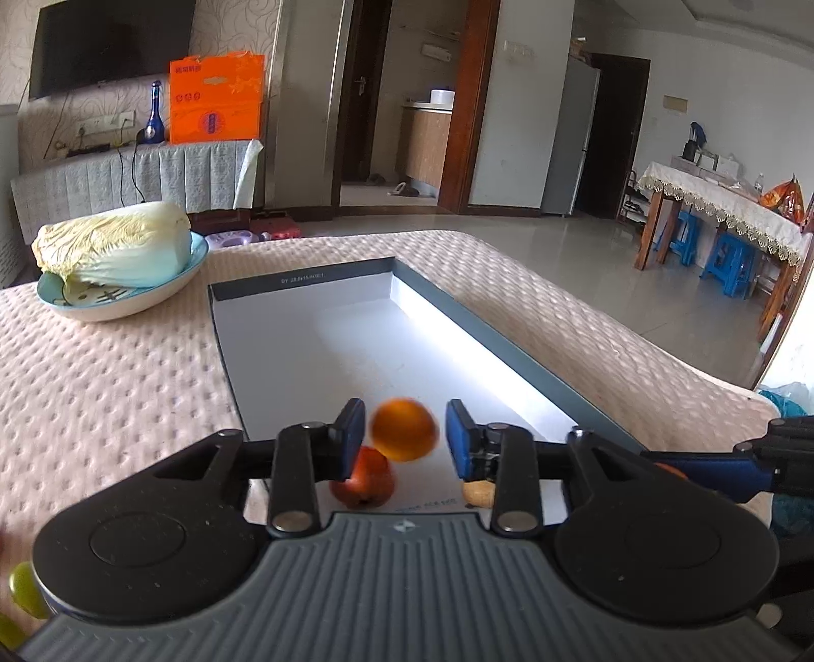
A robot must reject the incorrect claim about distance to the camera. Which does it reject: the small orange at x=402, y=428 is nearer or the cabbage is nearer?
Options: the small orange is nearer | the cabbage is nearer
the cabbage is nearer
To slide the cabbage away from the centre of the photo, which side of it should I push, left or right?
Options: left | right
right
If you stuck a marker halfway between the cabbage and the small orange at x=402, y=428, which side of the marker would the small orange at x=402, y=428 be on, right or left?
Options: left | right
right
